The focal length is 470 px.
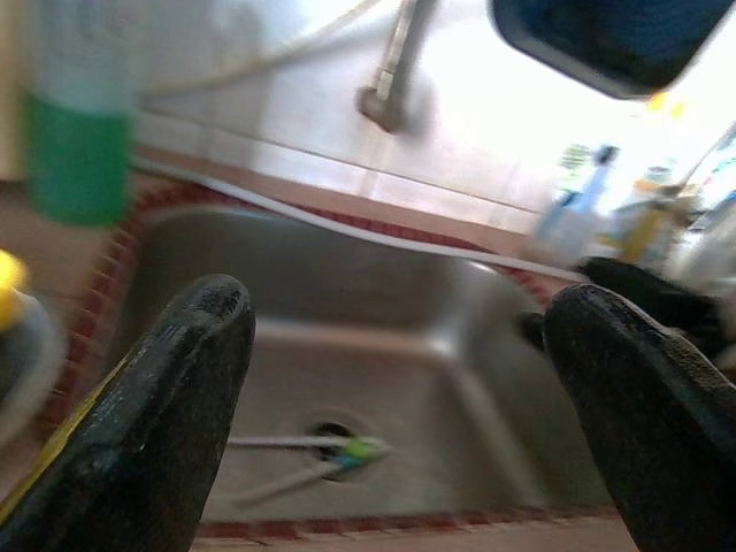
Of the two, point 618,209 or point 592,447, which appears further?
point 618,209

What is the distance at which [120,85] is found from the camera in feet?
0.93

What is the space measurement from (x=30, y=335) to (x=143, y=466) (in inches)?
7.07

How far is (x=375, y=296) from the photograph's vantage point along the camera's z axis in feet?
1.75

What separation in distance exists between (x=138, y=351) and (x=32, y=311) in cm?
17.5

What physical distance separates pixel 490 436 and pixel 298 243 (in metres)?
0.29

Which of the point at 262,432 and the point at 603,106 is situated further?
the point at 603,106

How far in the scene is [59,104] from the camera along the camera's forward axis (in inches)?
10.71

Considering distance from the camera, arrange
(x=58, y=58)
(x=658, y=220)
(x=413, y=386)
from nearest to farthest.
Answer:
(x=58, y=58), (x=413, y=386), (x=658, y=220)

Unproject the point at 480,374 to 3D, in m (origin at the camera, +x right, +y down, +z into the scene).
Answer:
(0.127, 0.113, 0.545)

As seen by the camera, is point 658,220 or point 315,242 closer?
point 315,242

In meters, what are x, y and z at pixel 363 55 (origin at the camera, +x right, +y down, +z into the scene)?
(-0.010, -0.234, 0.478)

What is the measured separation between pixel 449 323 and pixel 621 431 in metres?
0.49

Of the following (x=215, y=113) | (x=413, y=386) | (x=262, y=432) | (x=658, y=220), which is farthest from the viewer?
(x=658, y=220)

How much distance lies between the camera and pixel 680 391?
6.6 cm

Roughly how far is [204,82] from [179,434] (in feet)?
1.52

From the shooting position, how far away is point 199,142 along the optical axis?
1.583 feet

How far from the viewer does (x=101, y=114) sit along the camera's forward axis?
28.4 centimetres

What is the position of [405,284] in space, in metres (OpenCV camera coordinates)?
(0.037, 0.007, 0.533)

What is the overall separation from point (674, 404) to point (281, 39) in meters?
0.48

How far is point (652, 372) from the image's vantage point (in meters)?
0.07

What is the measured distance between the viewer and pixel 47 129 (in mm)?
280

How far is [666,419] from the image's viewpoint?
0.221 feet
